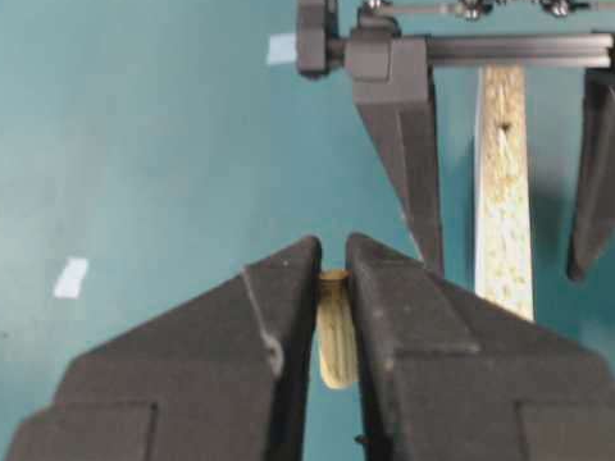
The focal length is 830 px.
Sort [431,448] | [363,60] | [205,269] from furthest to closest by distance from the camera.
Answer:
1. [205,269]
2. [363,60]
3. [431,448]

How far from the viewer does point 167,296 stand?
34.1 centimetres

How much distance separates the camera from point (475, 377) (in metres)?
0.09

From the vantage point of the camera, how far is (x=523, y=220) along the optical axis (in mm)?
304

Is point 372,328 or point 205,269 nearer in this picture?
point 372,328

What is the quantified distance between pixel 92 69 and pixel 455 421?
14.53 inches

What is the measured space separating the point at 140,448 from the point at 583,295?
0.880ft

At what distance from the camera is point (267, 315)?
0.355ft

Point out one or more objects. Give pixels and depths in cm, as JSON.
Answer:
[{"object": "teal table cloth", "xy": [115, 103], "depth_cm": 39.9}, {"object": "short cream-white cylindrical rod", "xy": [335, 347], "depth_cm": 15.2}]

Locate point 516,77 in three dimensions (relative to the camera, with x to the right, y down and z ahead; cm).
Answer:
(8.6, -6.3, 33.9)

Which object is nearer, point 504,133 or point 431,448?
point 431,448

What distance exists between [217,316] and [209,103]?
29.4 centimetres

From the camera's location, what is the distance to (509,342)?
9.6 centimetres

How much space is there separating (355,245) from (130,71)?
29.3 centimetres

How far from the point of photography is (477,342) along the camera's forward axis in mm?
96

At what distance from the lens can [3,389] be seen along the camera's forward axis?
330 mm

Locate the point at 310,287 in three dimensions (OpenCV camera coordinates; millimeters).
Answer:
(1, 9, 135)

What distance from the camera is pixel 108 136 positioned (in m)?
0.39
